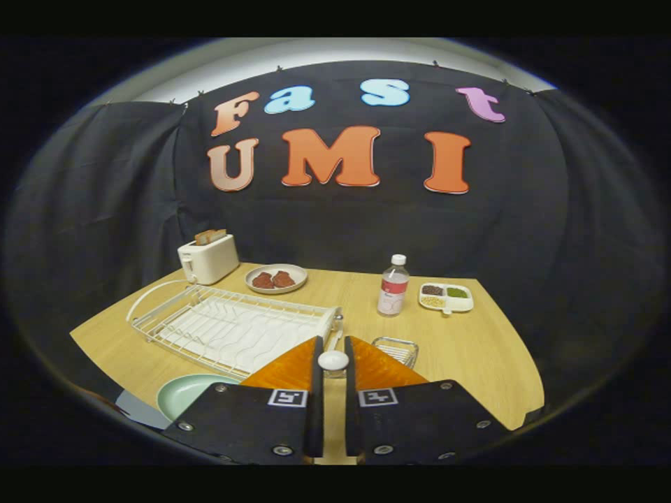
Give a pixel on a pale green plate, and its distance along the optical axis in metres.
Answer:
[188, 392], 0.252 metres

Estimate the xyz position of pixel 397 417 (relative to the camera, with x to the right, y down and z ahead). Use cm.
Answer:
(2.1, 6.2, 5.4)

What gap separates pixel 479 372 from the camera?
0.332 meters

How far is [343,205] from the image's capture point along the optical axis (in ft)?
2.529

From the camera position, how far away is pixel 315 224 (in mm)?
814

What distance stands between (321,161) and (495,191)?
0.630m

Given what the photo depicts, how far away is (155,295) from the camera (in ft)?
1.920

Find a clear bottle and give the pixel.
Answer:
(393,286)

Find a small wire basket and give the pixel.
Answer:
(397, 348)

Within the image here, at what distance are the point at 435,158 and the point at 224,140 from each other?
83.2 cm

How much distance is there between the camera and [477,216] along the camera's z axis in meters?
0.679

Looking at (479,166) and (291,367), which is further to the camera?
(479,166)

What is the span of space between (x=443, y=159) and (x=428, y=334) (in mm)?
616

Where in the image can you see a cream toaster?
[209, 258]

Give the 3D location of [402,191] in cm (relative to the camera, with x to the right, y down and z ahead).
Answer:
(22.1, -22.7, 71.2)

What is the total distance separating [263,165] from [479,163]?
78.7 cm

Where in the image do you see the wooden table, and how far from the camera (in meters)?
[474, 356], 0.379 meters

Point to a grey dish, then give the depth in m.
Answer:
[276,277], 0.709 m

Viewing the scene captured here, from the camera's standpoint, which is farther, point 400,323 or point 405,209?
point 405,209

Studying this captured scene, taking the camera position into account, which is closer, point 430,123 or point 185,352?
point 185,352

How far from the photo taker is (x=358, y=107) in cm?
64.3

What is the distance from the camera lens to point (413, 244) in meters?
0.755

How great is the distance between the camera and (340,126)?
26.73 inches
